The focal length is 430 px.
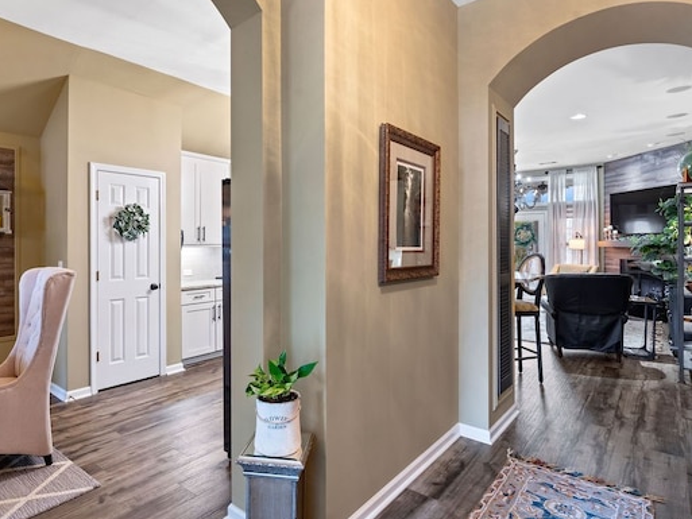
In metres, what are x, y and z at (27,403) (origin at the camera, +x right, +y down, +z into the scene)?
(-1.85, 0.84, 2.38)

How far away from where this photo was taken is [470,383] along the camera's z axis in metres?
2.97

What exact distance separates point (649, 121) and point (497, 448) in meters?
6.07

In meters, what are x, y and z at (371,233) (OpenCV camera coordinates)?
(0.12, -0.12, 2.06)

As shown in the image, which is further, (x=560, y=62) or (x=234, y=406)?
(x=560, y=62)

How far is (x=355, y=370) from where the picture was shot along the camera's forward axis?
6.44 ft

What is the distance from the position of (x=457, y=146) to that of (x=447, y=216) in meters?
0.52

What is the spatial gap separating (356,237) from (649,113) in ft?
20.3

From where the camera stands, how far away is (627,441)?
9.70 feet

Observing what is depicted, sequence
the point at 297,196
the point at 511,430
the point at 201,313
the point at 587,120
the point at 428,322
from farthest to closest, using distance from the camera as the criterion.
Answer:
1. the point at 587,120
2. the point at 201,313
3. the point at 511,430
4. the point at 428,322
5. the point at 297,196

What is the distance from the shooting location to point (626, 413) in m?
3.46

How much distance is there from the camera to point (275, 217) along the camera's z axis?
1.88m

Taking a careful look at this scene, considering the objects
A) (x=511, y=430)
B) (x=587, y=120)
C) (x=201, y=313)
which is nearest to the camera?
(x=511, y=430)

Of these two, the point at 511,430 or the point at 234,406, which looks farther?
the point at 511,430

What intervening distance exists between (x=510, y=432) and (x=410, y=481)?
107cm

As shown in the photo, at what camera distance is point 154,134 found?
4203 mm

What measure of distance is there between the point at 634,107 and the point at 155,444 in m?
6.69

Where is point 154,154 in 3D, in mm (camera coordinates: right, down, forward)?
(-1948, -1067, 4205)

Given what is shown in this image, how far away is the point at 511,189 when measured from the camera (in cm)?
331

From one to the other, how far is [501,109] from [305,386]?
7.93ft

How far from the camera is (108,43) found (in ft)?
10.9

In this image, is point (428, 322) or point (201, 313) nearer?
point (428, 322)

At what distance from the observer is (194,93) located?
14.2ft
